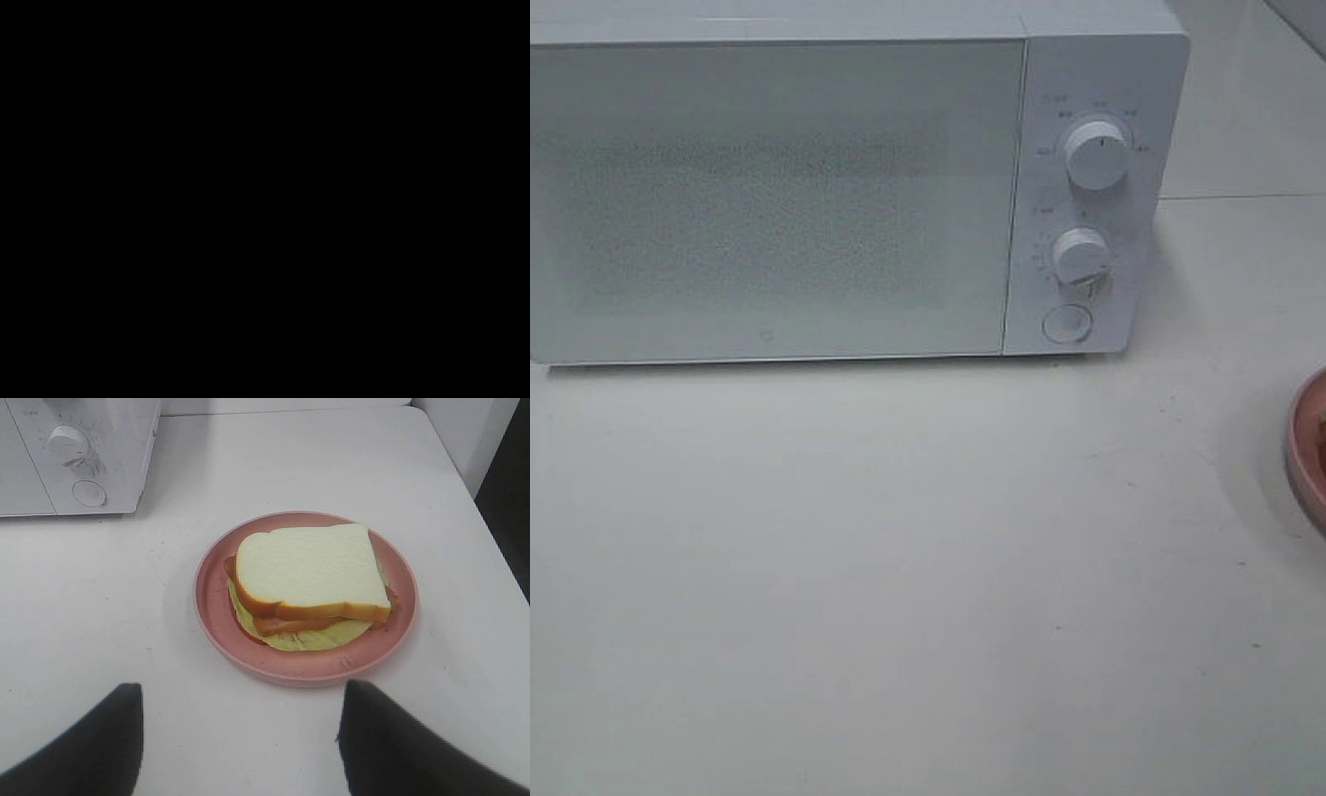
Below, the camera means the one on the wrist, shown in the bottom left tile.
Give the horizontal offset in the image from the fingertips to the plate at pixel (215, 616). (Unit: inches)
0.7 in to the left
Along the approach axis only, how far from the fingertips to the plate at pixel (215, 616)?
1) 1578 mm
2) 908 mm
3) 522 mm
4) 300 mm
4)
